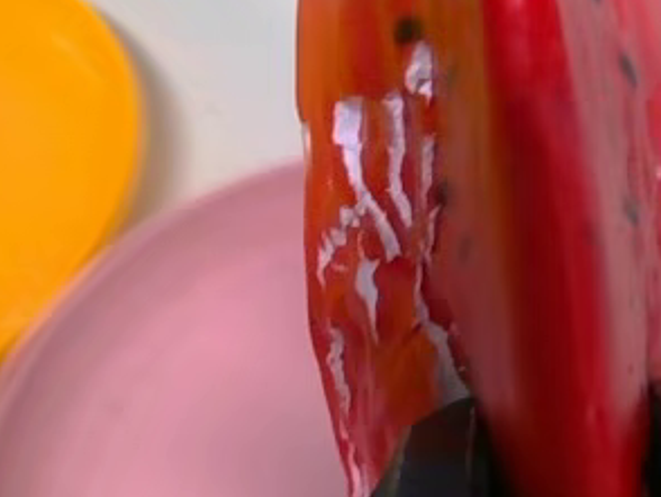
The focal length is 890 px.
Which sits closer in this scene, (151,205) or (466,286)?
(466,286)

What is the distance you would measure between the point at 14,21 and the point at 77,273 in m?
0.107

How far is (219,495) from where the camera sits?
20.5 centimetres

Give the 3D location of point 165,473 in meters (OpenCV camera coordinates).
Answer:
(-0.038, 0.052, 0.208)

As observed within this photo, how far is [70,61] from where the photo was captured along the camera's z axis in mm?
295

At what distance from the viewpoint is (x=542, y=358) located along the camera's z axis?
0.069 m

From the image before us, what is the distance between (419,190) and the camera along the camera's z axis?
0.312 feet

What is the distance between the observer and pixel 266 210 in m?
0.251

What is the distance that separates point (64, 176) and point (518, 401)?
0.217 meters

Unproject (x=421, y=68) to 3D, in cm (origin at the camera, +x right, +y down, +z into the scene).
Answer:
(0.9, -1.7, 8.9)

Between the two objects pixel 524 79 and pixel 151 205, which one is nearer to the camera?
pixel 524 79

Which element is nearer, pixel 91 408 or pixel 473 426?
pixel 473 426

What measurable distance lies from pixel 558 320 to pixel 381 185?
0.137 feet

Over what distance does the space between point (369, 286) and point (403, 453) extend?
0.043m

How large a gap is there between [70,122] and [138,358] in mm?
87

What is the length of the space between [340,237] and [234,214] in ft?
0.428

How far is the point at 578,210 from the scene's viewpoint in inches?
2.72

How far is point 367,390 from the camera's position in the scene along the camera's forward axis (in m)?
0.117

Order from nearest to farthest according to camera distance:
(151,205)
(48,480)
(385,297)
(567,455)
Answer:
(567,455) < (385,297) < (48,480) < (151,205)

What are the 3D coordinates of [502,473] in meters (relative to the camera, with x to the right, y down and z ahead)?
(0.014, 0.019, 0.073)

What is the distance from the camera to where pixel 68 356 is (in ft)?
0.717

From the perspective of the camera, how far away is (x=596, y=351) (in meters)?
0.069

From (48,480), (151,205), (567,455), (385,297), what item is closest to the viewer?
(567,455)
